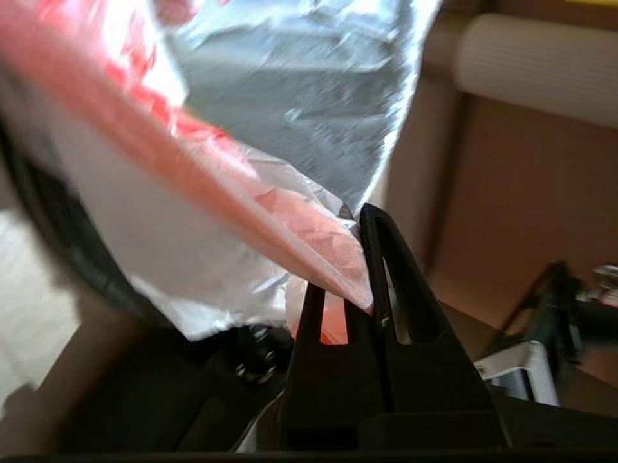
Of the spot at pixel (490, 80) and the spot at pixel (121, 353), nearest the camera position is the spot at pixel (121, 353).
The range from the camera to the spot at pixel (571, 222) is 109.4 cm.
For the spot at pixel (464, 47) versus the spot at pixel (116, 373), the deeper object is the spot at pixel (464, 47).
From the lens, the spot at pixel (490, 121) is about 112.5 cm away.
From the lens, the spot at pixel (572, 161) is about 102.8 cm away.
The distance of the spot at pixel (116, 373) from the spot at pixel (572, 161) is about 108.3 cm.
